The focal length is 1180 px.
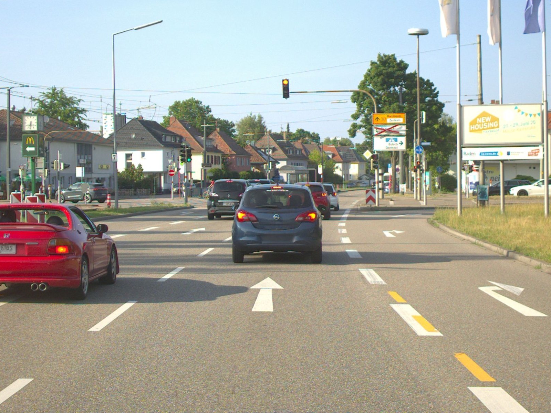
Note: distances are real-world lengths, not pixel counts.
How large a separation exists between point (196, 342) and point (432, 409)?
3504mm

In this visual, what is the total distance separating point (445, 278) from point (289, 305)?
4.92m

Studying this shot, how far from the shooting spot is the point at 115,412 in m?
7.74

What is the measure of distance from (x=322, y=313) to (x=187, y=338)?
265cm

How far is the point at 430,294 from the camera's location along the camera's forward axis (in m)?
16.2

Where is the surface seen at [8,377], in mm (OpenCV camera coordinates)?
(-2028, 1290, 8922)

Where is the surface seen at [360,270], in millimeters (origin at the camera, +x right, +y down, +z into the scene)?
(1446, 1079, 20092)

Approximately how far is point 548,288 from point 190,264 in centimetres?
666

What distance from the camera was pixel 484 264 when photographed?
22063 millimetres

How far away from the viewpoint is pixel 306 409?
7.91 m

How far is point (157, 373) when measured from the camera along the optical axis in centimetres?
936

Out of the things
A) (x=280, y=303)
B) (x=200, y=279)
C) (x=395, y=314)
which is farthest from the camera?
(x=200, y=279)

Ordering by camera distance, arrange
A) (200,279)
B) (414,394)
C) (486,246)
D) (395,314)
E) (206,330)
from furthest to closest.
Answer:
1. (486,246)
2. (200,279)
3. (395,314)
4. (206,330)
5. (414,394)

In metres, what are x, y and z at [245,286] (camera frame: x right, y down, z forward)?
(-0.43, 1.15, 17.10)

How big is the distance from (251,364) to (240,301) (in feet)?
17.2

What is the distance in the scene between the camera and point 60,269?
45.4 ft

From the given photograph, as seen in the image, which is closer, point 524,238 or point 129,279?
point 129,279

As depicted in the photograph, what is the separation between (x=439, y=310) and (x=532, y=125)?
31964 mm

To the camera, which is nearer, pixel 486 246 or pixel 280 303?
pixel 280 303

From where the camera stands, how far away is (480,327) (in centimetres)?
1259

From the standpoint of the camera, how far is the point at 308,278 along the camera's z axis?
60.2 feet

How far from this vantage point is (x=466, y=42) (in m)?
45.0

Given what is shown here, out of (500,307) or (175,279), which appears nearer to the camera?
(500,307)
